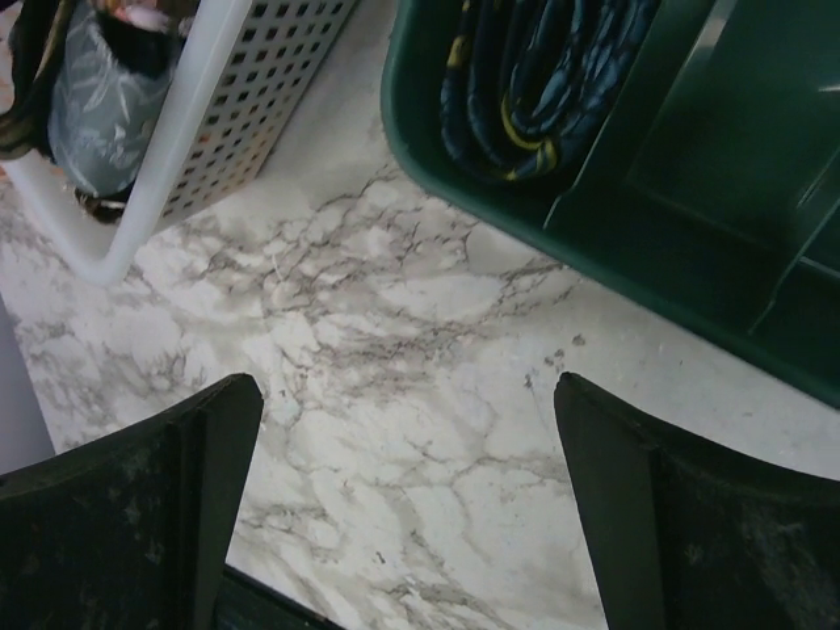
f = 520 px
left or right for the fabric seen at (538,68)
right
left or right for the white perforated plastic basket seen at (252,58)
left
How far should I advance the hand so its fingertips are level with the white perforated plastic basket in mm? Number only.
131
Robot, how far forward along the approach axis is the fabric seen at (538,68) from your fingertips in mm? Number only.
83
